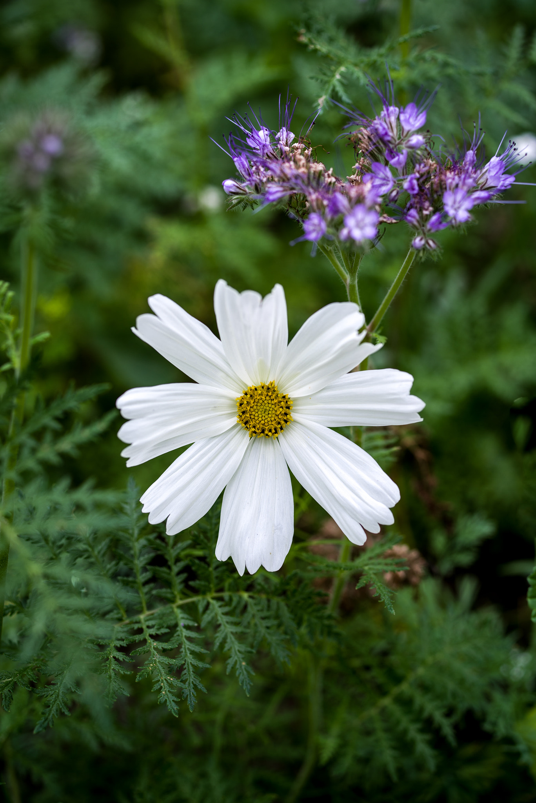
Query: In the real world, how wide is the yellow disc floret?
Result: About 1.5 cm across.
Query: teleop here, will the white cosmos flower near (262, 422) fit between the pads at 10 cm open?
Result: yes
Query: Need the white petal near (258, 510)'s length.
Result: Probably 3.3 cm.
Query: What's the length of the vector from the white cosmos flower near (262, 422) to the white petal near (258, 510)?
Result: Straight line: 2.2 cm.
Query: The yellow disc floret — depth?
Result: 22.1 cm from the camera.
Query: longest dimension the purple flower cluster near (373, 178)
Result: Approximately 6.5 cm.
